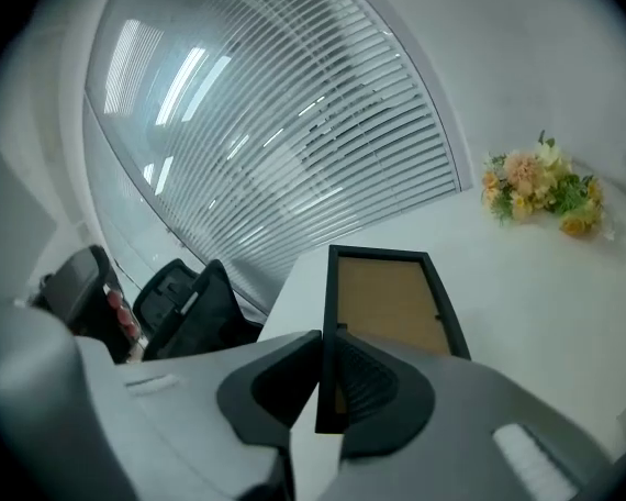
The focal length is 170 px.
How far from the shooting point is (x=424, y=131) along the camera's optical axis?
0.840 feet

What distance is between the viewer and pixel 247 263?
0.741 metres

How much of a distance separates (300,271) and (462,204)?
43.8 centimetres

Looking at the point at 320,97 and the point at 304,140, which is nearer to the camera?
the point at 320,97

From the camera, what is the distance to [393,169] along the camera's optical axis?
0.331 metres

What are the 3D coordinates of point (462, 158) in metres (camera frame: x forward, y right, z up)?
(0.242, 0.313, 0.196)

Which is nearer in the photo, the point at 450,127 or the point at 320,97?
the point at 450,127

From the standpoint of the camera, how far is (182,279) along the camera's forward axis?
55.4cm

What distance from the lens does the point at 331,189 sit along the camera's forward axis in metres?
0.414

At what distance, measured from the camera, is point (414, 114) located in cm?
24.4

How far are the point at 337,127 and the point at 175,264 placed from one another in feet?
2.351

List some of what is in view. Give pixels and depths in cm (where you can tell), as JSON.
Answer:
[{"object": "black office chair", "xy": [186, 296], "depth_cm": 51.2}, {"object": "big white counter", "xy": [547, 296]}]

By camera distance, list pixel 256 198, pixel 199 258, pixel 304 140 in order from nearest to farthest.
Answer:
pixel 304 140 → pixel 256 198 → pixel 199 258

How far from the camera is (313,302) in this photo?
0.341 meters

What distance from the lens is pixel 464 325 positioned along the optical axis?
0.452ft

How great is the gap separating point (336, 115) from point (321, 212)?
25.1 centimetres

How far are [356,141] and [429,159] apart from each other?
0.563 ft

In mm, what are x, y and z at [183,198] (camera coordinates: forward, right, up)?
(593, -545, 214)
